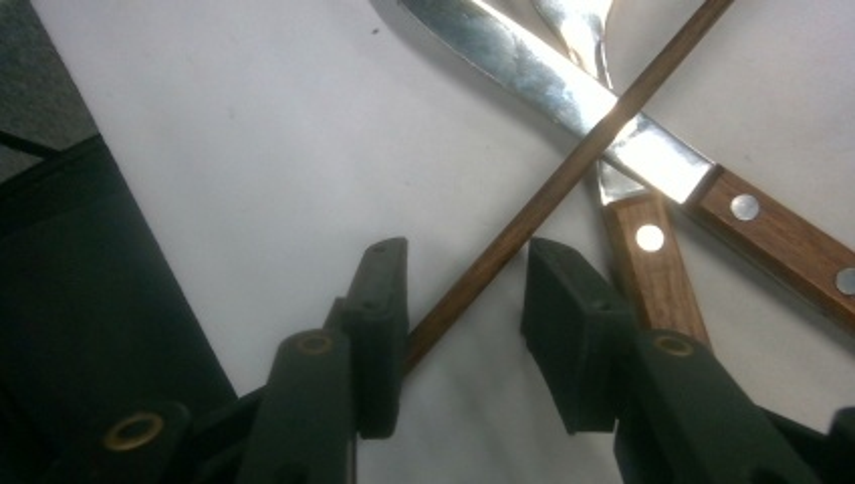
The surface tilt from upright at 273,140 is 90 deg.
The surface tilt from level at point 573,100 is 14 deg.
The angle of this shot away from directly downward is 8 deg.
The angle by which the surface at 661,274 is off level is 2 deg.
